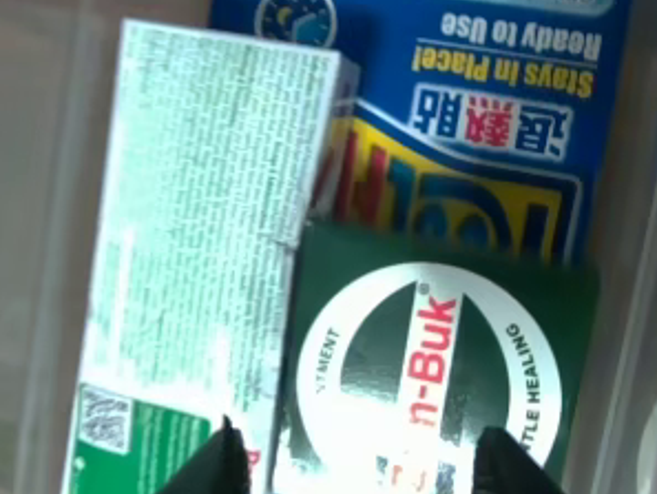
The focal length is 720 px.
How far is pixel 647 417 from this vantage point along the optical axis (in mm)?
194

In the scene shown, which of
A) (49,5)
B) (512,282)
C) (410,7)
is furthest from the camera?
(49,5)

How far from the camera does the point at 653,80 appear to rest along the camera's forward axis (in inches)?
7.25

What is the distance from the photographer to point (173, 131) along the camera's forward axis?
0.154m

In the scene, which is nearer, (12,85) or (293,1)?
(293,1)

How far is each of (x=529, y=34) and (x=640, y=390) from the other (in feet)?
0.336

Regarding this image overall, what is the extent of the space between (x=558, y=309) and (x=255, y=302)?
0.062 m

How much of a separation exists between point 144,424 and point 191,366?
1.8cm

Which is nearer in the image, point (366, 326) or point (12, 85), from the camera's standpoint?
point (366, 326)

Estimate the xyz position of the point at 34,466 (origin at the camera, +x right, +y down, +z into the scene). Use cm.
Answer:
(-9.7, 7.3, 24.5)

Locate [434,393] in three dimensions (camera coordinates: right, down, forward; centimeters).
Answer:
(2.2, 3.0, 14.7)

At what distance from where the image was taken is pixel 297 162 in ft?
0.492

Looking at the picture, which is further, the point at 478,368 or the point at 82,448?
the point at 82,448

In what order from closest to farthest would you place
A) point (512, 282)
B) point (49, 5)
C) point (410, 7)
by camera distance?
point (512, 282), point (410, 7), point (49, 5)

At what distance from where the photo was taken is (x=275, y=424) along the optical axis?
154mm

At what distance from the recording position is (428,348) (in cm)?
14.6

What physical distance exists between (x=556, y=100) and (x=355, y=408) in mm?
81

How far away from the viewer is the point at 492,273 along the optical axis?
0.469ft

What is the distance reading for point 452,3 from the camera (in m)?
0.162

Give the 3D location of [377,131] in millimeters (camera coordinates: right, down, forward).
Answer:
(12, -27, 170)

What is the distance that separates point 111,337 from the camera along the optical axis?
16.1 centimetres

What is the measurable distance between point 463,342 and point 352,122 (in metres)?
0.058

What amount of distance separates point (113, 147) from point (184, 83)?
0.021 metres
